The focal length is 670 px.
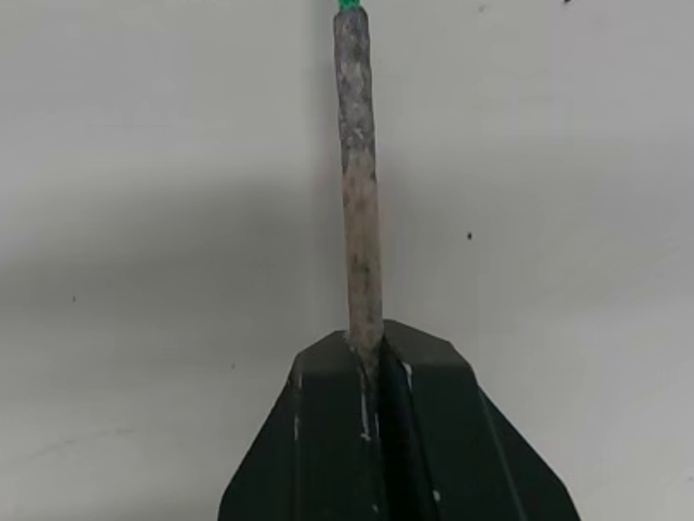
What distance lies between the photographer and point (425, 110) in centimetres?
11.1

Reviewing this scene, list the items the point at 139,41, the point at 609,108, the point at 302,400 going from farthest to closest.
1. the point at 609,108
2. the point at 139,41
3. the point at 302,400

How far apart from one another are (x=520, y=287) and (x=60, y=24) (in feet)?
0.27

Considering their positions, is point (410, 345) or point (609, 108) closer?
point (410, 345)

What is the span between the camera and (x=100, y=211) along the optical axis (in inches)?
3.82

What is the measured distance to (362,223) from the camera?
10.0 centimetres

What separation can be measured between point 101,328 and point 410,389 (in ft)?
0.16

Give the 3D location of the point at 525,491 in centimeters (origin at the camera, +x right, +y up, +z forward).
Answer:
(1.7, -2.2, 6.5)

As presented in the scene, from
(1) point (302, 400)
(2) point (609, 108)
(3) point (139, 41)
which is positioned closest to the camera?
(1) point (302, 400)

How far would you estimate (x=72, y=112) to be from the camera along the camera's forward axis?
9.7cm

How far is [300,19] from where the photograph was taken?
0.11 meters

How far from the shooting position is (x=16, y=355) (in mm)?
92

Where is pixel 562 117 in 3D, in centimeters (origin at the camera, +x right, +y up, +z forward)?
(3.7, 2.4, 11.9)

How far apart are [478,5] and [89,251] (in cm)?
7.5

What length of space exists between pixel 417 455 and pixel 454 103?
6.5 cm

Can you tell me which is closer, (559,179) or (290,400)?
(290,400)

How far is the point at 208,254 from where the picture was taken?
0.329 ft

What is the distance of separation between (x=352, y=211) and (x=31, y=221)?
47 mm

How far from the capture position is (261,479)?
2.61 inches

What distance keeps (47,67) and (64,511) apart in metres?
0.06

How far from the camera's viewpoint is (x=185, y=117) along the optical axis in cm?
10.1

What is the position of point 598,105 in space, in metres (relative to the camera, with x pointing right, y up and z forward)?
(0.044, 0.027, 0.122)

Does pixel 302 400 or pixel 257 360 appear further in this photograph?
pixel 257 360
